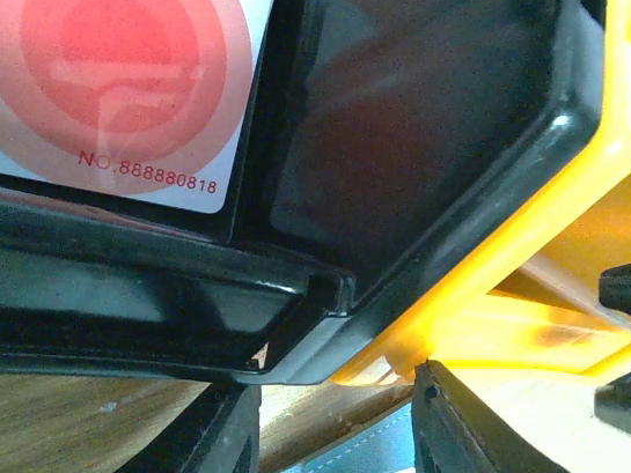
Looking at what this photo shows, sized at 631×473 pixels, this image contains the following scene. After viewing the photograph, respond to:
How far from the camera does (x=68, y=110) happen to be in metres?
0.08

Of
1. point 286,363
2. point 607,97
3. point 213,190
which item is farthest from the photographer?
point 213,190

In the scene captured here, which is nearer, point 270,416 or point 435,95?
point 435,95

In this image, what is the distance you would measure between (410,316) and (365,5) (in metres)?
0.05

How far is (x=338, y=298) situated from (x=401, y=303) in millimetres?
10

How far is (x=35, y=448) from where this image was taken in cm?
8.6

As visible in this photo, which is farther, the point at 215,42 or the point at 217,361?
the point at 215,42

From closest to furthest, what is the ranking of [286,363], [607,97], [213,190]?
1. [607,97]
2. [286,363]
3. [213,190]

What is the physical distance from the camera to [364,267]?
6.7 cm

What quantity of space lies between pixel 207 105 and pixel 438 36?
49 mm

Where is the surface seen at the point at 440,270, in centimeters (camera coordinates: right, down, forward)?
(1.8, 0.5, 6.4)

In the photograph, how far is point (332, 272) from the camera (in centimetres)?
6.7

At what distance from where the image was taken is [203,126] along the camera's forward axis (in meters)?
0.09

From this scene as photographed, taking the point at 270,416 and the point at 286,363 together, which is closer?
the point at 286,363

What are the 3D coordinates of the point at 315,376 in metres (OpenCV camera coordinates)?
(0.000, 0.024, 0.080)

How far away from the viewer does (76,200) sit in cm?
8.4

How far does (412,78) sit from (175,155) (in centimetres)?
5.0

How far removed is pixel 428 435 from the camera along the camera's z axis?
0.09m

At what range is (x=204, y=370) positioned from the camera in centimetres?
6.9

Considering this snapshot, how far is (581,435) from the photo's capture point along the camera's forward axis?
207 mm

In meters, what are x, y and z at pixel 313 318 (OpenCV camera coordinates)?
(0.000, 0.012, 0.066)

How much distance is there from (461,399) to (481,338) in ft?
0.09
